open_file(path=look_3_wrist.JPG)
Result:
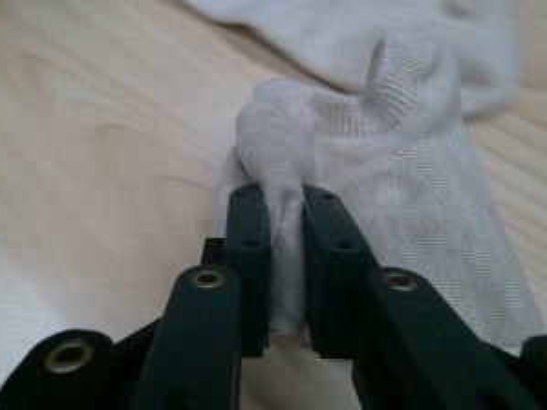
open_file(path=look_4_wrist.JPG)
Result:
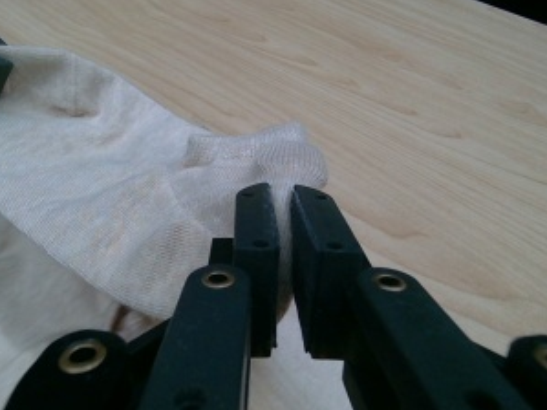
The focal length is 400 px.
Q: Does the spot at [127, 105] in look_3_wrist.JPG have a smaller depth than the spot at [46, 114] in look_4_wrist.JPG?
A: yes
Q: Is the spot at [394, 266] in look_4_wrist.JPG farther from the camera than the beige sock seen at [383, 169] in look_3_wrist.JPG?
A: yes
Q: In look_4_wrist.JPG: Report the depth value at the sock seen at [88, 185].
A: around 138 mm
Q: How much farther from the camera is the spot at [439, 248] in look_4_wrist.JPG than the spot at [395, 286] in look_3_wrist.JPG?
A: 137 mm
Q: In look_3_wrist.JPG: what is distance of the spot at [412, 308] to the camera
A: around 63 mm
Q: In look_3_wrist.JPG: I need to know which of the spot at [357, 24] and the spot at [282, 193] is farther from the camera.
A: the spot at [357, 24]
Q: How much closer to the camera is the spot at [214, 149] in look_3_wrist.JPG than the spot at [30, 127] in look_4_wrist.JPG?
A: 30 mm
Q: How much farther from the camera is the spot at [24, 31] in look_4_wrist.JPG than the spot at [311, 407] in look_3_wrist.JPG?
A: 195 mm
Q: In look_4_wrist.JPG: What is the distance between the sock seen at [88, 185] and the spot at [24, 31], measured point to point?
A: around 237 mm
